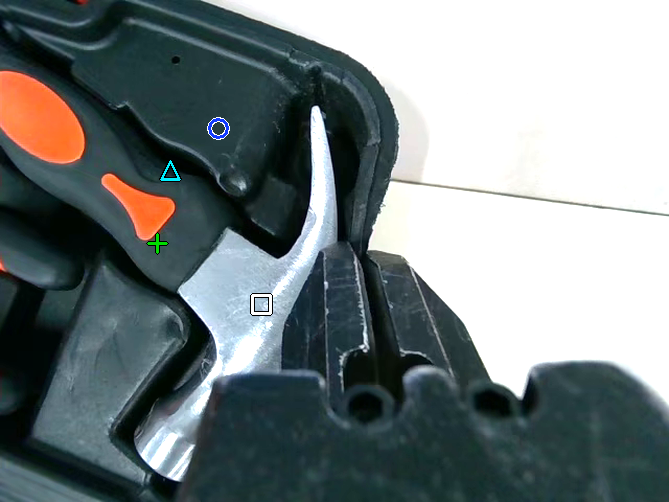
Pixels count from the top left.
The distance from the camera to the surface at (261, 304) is 10.2 cm.
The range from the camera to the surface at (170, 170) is 11.2 cm.
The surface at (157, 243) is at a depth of 10.7 cm.
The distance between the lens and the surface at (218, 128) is 11.4 cm.
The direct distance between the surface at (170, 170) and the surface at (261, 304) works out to 4.5 cm.
